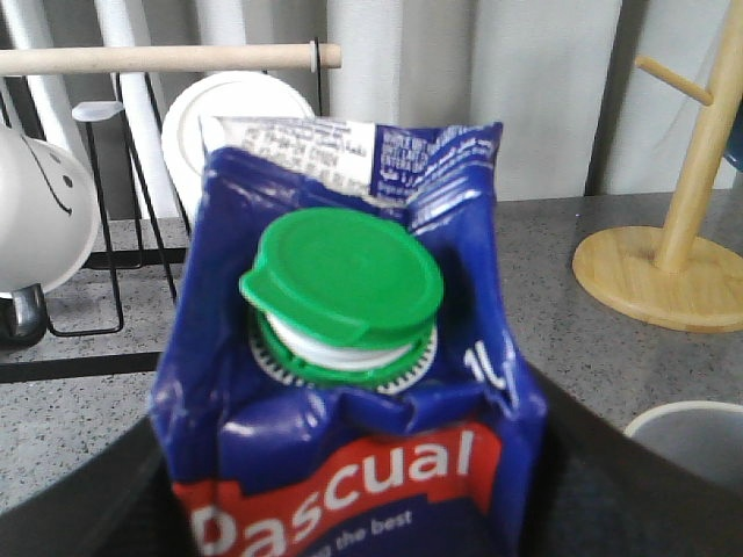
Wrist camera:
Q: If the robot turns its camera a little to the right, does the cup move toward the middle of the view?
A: yes
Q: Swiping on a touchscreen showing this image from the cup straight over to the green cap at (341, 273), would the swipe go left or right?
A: left
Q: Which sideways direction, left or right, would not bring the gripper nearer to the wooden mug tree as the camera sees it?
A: left
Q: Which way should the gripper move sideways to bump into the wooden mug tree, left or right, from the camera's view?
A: right
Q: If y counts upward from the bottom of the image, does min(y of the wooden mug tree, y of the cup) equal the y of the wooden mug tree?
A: no
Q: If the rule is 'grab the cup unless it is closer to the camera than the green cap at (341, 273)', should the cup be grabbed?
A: yes
